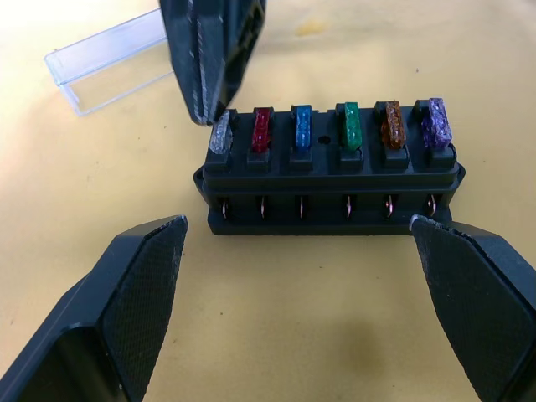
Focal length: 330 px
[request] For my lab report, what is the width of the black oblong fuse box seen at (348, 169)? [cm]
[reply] 5.1 centimeters
